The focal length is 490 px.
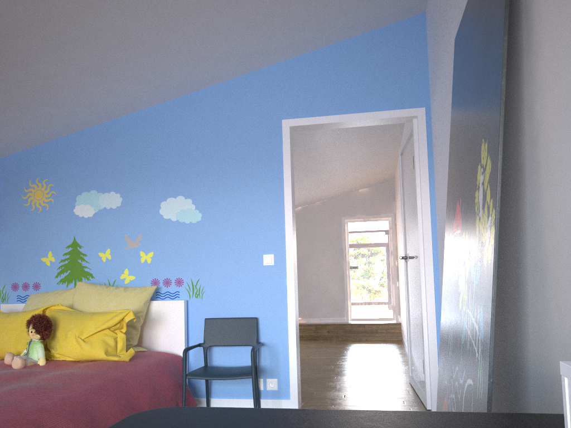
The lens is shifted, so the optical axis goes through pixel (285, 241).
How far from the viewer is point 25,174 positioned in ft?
13.3

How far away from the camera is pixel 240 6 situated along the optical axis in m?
2.91

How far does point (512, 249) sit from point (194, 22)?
230cm

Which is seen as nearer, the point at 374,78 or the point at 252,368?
the point at 252,368

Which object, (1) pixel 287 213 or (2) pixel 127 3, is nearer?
(2) pixel 127 3

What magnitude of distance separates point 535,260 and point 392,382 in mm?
3276

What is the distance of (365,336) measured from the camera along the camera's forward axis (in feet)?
30.3

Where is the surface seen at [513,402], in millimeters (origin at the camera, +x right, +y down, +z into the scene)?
(749, 532, 1624)

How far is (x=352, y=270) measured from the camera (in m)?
10.0

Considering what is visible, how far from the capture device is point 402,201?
4402mm

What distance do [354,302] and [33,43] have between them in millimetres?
8099

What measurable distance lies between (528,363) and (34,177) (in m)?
3.90

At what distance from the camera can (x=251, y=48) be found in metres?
3.42

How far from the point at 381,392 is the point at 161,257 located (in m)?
2.07

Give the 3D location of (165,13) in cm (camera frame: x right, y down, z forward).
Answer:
(-68, -129, 279)

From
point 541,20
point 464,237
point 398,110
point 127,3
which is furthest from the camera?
point 398,110

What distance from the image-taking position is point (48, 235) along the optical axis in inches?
157

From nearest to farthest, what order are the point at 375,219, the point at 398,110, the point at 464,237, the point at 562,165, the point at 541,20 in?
the point at 562,165 < the point at 541,20 < the point at 464,237 < the point at 398,110 < the point at 375,219

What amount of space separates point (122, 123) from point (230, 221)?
3.92ft

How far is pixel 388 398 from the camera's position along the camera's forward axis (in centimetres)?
381

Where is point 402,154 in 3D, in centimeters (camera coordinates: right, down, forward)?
(102, -76, 433)

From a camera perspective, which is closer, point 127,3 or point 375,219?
point 127,3

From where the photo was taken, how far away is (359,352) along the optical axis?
7.83m
